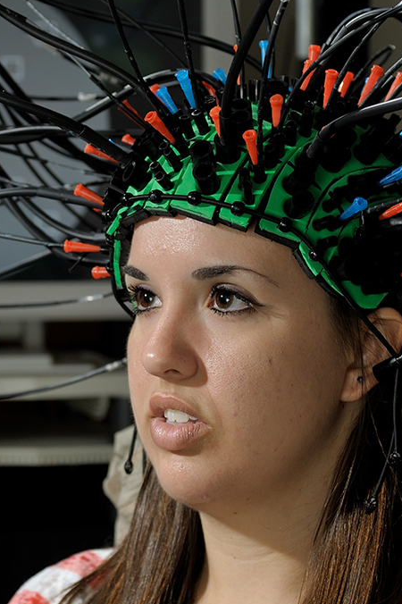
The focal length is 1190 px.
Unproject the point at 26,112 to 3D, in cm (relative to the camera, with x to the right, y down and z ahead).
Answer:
(-13, -14, 84)

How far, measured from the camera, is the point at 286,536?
2.87ft

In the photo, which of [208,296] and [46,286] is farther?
[46,286]

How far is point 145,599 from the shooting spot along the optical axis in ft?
3.20

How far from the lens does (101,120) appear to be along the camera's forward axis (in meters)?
1.80

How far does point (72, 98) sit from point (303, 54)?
0.98m

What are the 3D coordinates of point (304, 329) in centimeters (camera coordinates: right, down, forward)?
(7, 2, 81)

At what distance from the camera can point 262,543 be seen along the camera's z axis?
88 centimetres

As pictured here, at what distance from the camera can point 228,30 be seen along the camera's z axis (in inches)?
72.7

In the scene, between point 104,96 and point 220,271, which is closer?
point 220,271

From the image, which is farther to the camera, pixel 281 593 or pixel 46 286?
pixel 46 286

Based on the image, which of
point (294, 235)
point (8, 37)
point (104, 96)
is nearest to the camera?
point (294, 235)

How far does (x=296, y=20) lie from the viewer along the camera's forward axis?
2.06 metres

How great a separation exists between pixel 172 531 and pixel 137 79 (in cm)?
39

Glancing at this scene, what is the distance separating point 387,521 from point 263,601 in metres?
0.12

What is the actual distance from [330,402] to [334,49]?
0.81ft

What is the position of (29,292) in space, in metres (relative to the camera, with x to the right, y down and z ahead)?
(-0.26, -0.01, 1.79)

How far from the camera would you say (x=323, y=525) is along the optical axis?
2.85 ft

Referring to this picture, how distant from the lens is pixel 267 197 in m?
0.79

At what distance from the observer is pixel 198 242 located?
0.81 m

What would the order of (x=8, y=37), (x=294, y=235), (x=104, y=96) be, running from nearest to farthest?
1. (x=294, y=235)
2. (x=104, y=96)
3. (x=8, y=37)

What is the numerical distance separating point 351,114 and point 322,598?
13.3 inches

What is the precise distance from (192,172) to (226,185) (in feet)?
0.09
